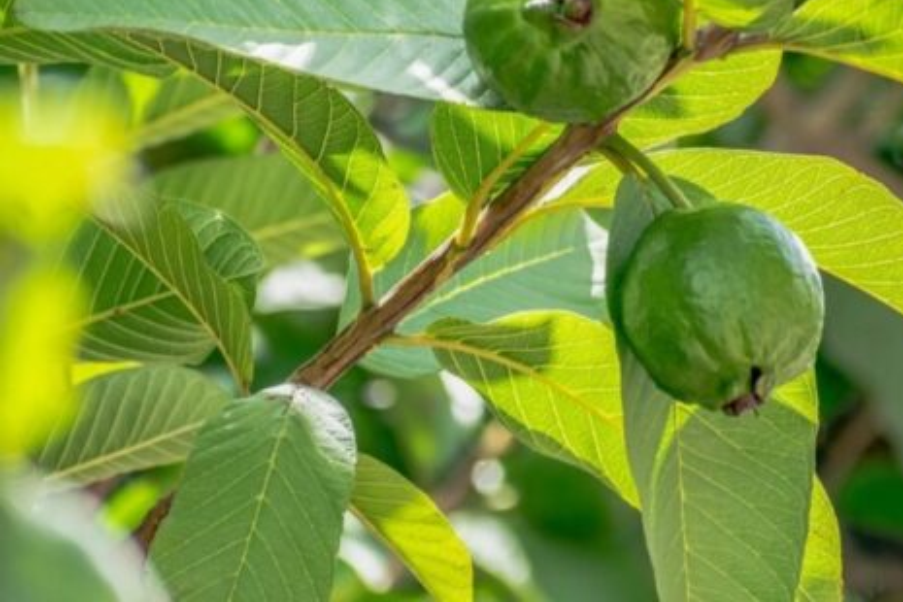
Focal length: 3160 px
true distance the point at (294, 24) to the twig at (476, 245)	87 millimeters
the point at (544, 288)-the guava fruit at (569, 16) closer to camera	the guava fruit at (569, 16)
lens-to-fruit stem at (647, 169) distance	771 millimeters
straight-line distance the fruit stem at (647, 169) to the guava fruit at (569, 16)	69 millimeters
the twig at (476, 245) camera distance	801 millimeters
